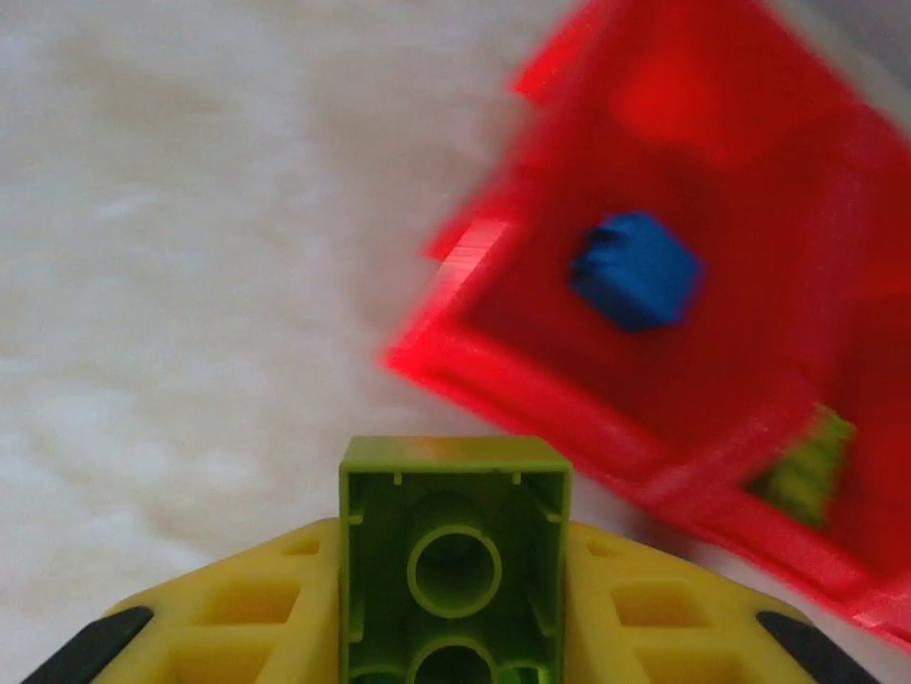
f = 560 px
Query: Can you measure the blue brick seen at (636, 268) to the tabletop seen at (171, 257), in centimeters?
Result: Roughly 17.2 cm
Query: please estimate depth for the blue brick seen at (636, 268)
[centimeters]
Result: Roughly 22.2 cm
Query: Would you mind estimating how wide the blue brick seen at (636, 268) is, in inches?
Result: Roughly 2.0 in
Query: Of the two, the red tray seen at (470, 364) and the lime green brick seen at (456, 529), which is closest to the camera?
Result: The lime green brick
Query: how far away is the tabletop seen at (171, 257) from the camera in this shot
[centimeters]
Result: Roughly 18.9 cm
